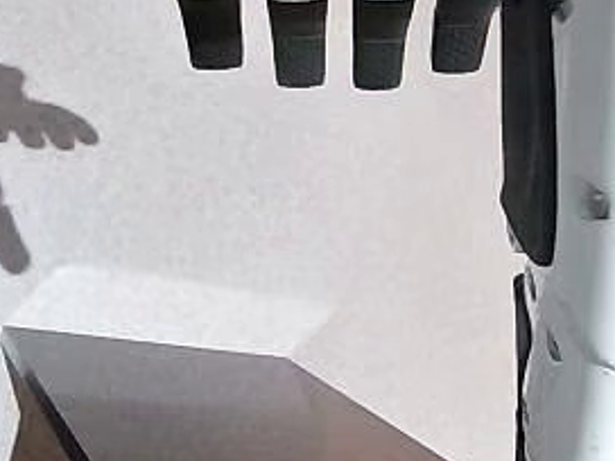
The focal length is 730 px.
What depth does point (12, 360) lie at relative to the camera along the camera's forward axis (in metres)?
0.551

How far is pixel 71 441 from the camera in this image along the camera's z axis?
0.409 m

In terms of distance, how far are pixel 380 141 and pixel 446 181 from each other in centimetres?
11.0

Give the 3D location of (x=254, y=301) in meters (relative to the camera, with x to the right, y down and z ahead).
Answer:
(-0.049, 0.067, 0.733)

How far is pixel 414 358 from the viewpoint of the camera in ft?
2.778

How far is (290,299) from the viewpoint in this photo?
2.485 feet

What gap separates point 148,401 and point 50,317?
16.7cm

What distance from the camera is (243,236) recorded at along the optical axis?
2.385 feet

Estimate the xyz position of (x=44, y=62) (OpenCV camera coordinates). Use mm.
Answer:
(-218, -141, 615)

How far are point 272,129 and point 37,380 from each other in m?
0.347

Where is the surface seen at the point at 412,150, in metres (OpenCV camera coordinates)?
(0.125, -0.094, 0.854)

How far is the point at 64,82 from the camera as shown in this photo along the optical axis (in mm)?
626

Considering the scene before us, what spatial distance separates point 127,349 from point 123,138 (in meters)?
0.179

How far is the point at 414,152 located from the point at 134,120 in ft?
1.118

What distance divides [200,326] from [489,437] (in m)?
0.405

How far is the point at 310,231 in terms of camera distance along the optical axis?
772 millimetres

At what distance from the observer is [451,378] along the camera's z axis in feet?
2.871

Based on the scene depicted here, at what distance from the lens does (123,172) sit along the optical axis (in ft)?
2.154
